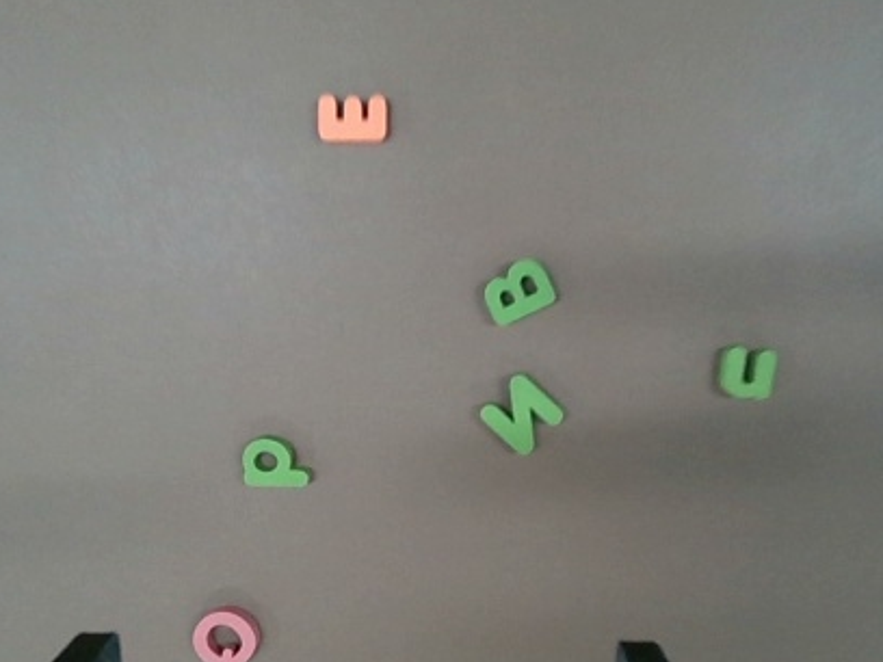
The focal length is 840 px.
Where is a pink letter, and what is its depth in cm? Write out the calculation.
Pixel: (226, 643)
Endpoints: (204, 661), (250, 615)
Span in the image = √((250 - 204)² + (661 - 615)²) = 65 px
Real span ≈ 3.5 cm
Distance from the camera = focal length · real span / span in the image = 840 · 3.5 / 65 = 45.2 cm
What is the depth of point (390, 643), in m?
0.436
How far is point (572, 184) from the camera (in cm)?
39.8
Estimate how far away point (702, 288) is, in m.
0.403
